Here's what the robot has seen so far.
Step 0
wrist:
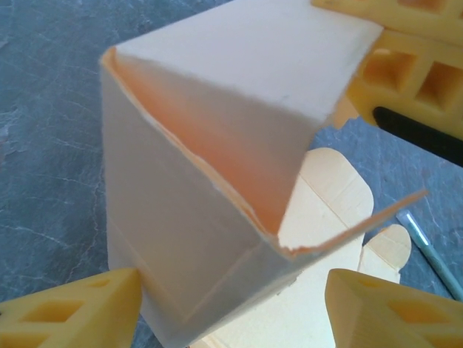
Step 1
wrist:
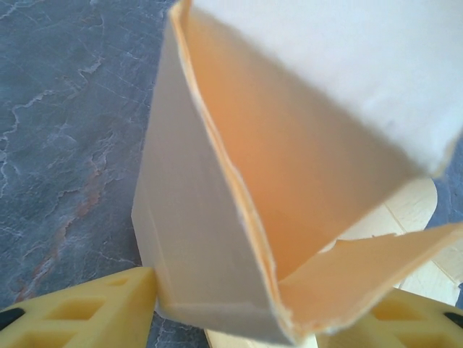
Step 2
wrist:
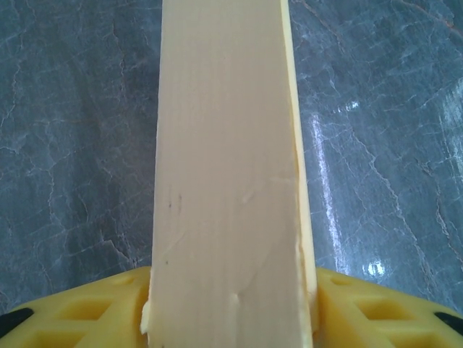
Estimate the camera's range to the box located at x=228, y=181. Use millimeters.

About 73 mm.

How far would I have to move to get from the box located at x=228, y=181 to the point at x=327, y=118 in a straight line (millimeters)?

About 151 mm.

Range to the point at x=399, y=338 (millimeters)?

About 58 mm.

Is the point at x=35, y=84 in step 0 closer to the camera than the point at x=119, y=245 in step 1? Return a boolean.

False

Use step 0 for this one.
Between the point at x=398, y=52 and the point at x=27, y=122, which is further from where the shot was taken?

The point at x=27, y=122.

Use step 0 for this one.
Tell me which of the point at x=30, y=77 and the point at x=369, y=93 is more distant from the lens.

The point at x=30, y=77.

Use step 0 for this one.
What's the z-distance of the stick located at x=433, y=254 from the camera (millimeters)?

About 286 mm.

